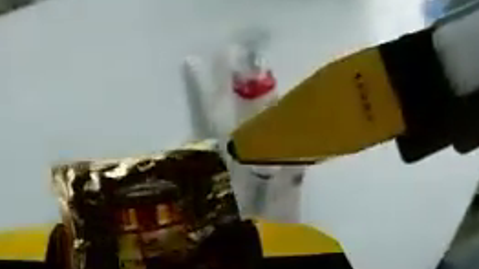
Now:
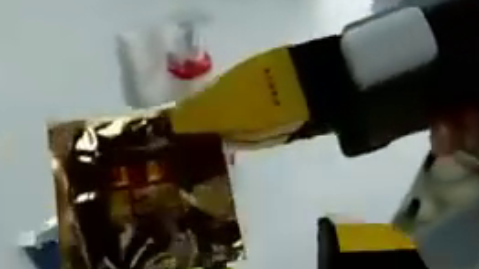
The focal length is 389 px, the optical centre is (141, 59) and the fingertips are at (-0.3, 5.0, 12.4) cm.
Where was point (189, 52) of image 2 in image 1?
[252, 70]
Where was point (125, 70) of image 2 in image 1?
[192, 95]
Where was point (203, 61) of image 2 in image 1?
[266, 79]
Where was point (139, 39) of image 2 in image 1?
[205, 61]
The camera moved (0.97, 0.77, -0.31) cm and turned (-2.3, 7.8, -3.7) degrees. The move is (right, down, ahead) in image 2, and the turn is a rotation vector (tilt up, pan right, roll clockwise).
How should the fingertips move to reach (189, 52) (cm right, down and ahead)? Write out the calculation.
In image 1: (252, 70)
Lens distortion: small
Without the rotation = (252, 70) rotated by (2.3, -7.8, 3.7) degrees = (196, 60)
Shift in y = 60 − 52 = 8 px, too small to triangulate
Estimated depth ≈ 33.6 cm
Right of the camera = (x − centre x) × depth ÷ focal length = (189 − 141) × 33.6 ÷ 389 = 4.1 cm
Down from the camera = (y − centre y) × depth ÷ focal length = (52 − 59) × 33.6 ÷ 389 = -0.6 cm
Offset = (right, down, depth) − fingertips = (4.1, -0.6, 33.6) − (-0.3, 5.0, 12.4) = (4.4, -5.6, 21.2) cm
Between the fingers? no
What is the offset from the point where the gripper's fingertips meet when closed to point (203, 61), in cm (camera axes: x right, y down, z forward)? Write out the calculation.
In image 1: (266, 79)
Lens distortion: small
Without the rotation = (266, 79) rotated by (2.3, -7.8, 3.7) degrees = (209, 69)
Shift in y = 69 − 61 = 8 px, too small to triangulate
Estimated depth ≈ 34.2 cm
Right of the camera = (x − centre x) × depth ÷ focal length = (203 − 141) × 34.2 ÷ 389 = 5.5 cm
Down from the camera = (y − centre y) × depth ÷ focal length = (61 − 59) × 34.2 ÷ 389 = 0.2 cm
Offset = (right, down, depth) − fingertips = (5.5, 0.2, 34.2) − (-0.3, 5.0, 12.4) = (5.8, -4.8, 21.8) cm
Between the fingers? no
